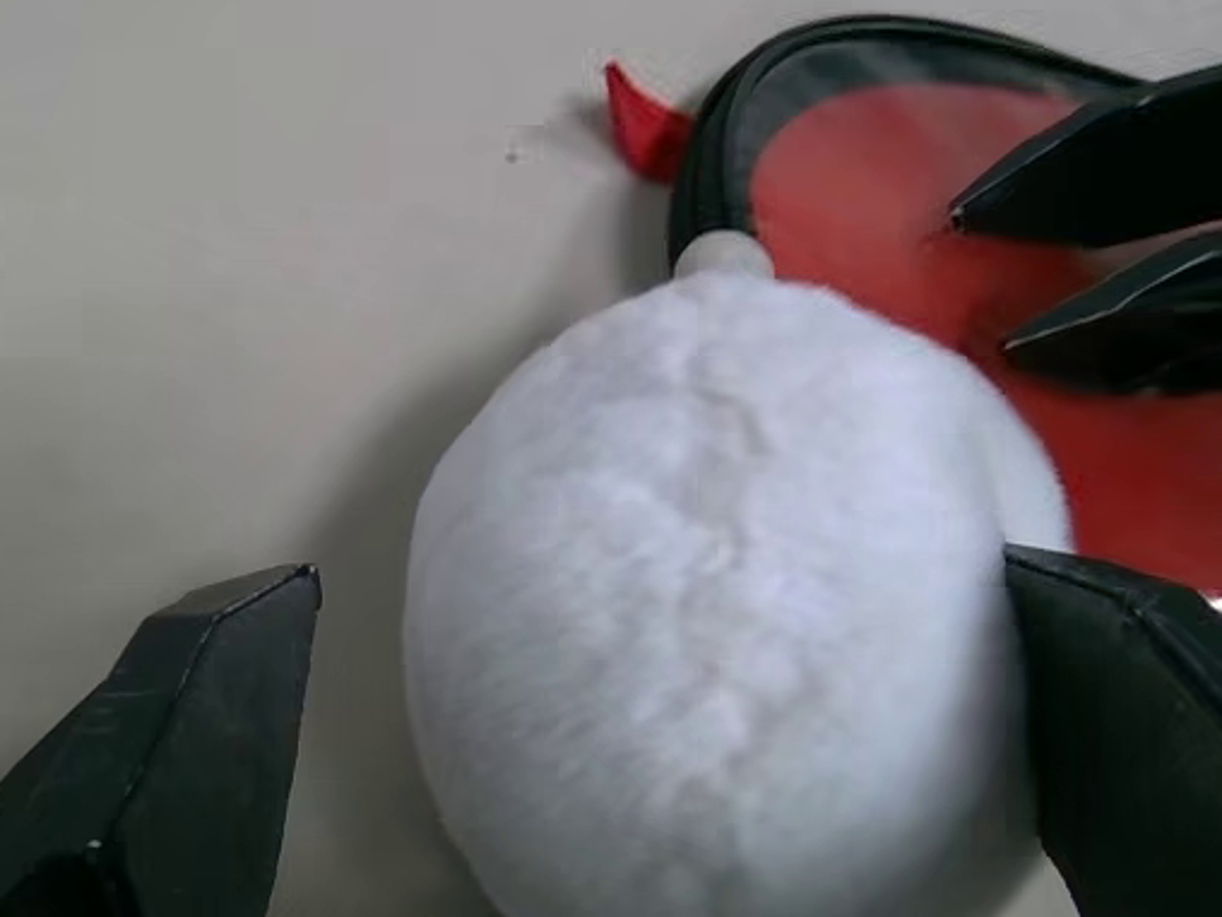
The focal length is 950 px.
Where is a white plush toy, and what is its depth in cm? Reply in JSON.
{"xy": [722, 643], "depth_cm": 7.8}
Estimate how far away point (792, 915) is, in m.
0.074
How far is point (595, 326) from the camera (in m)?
0.110
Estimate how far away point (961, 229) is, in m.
0.182
